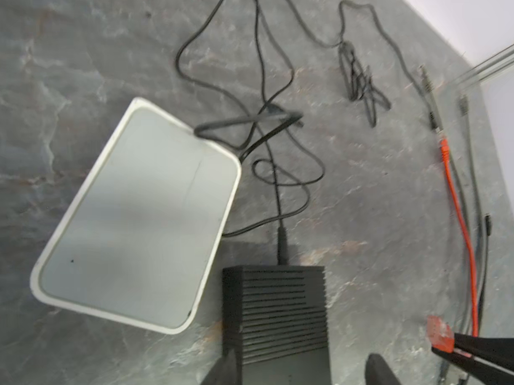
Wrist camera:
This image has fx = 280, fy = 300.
1. After turning the image 90 degrees clockwise, is the orange plug below or above the switch?
Below.
2. Suppose a gust pushed the switch leftward in the camera's view. Would that bring it nearer to the orange plug side to side?
No.
3. To tow the white box at (143, 218) toward the nearer side edge of the picture, do you pull it left?
Yes.
4. Would the test x < width / 2 evaluate to true for the white box at (143, 218)?
Yes.
